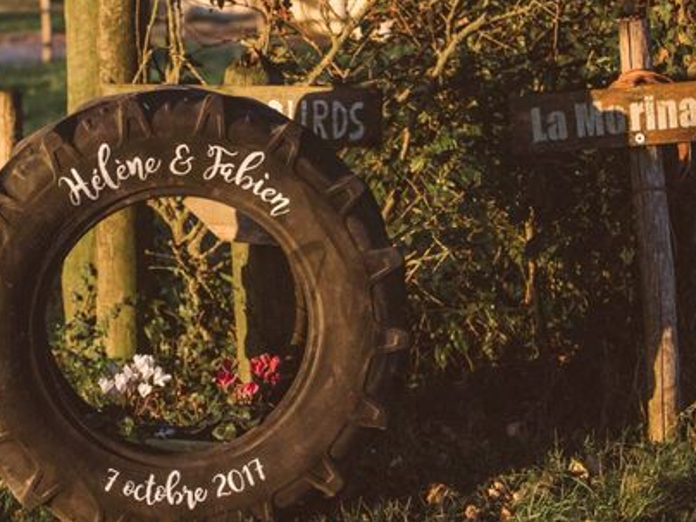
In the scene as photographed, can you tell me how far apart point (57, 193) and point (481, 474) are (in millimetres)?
1813

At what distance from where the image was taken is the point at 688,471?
6.20 m

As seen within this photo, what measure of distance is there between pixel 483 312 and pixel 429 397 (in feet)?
1.34

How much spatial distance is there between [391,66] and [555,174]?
74 centimetres

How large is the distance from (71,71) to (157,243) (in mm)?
1274

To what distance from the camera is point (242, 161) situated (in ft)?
18.9

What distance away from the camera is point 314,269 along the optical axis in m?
5.77

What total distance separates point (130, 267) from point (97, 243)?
0.17 metres

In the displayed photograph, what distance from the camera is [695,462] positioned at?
627 cm

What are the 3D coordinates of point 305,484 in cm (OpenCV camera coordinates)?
(-14, 71, 582)

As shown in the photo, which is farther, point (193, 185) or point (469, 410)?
point (469, 410)

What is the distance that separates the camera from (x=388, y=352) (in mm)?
5774

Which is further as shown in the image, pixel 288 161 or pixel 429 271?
pixel 429 271

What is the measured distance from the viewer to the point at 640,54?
6438 mm

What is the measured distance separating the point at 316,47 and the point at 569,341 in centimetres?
151

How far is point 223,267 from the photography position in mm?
7104

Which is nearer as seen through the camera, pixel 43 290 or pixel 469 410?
pixel 43 290

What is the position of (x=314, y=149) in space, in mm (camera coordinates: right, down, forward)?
(-107, -358, 5800)

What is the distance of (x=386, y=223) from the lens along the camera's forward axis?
6931 millimetres

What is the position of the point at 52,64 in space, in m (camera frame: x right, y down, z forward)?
(-3.64, -2.42, 22.21)

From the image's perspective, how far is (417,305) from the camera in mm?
6925
